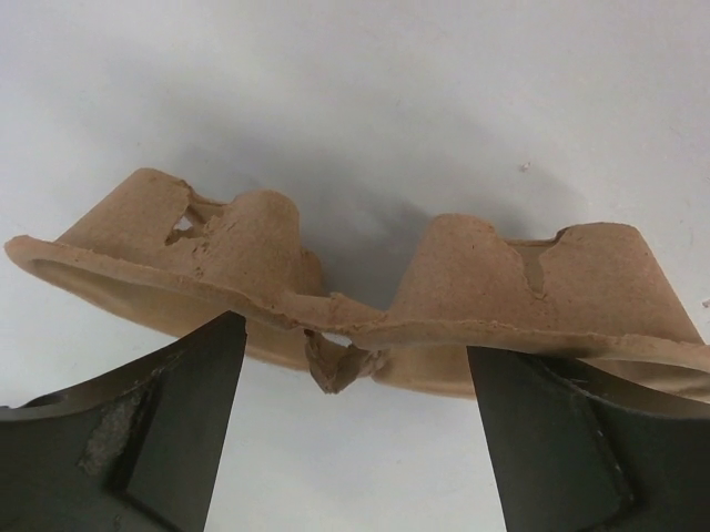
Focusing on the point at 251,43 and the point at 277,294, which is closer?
the point at 277,294

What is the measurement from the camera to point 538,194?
0.162m

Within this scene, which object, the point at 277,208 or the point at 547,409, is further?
the point at 277,208

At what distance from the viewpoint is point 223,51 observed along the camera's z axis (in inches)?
6.70

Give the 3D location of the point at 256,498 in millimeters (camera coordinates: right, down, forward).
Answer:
(-56, 125, 234)

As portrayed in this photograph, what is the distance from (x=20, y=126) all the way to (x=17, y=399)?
6.15 inches

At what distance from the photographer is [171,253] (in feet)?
0.392

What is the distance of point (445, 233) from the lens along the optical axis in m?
0.127

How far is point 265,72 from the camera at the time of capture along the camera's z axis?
169 millimetres

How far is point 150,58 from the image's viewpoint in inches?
6.95

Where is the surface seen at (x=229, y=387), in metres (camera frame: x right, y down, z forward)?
(-0.039, 0.036, 0.131)

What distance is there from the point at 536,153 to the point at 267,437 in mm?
181

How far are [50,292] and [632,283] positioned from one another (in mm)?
255

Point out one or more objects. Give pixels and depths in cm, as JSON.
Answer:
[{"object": "brown pulp cup carrier", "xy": [455, 283], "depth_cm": 11.1}]

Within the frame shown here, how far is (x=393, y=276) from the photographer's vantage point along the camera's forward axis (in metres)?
0.183

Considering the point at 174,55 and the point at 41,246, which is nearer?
the point at 41,246

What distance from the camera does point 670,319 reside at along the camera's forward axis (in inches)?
3.91

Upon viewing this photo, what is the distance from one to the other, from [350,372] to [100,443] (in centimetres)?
9.7
